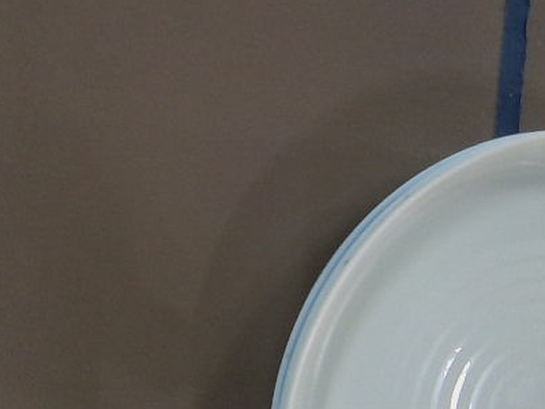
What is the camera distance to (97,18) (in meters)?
0.186

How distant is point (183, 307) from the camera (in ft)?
0.653

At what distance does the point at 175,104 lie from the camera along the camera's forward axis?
0.194m

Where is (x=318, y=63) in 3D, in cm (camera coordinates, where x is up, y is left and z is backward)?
(4.5, -1.5, -20.6)

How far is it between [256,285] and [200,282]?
1.8 centimetres

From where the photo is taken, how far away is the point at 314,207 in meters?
0.209

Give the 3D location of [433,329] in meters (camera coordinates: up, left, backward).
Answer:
(-0.040, -0.052, -0.208)

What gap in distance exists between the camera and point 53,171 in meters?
0.186

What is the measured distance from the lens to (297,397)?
0.190m

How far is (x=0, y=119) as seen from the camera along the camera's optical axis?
18.1 centimetres

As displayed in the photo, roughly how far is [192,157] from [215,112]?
16 mm

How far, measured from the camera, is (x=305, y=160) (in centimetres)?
20.7

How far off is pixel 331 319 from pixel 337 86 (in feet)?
0.243

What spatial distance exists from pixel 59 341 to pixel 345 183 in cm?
10.2

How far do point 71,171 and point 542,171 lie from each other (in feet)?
0.475

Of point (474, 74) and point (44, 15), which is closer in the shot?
point (44, 15)

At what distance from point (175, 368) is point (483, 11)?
15.6 cm

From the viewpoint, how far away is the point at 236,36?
198 mm

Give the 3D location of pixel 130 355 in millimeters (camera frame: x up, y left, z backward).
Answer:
(-46, 44, -196)

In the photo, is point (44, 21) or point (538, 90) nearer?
point (44, 21)
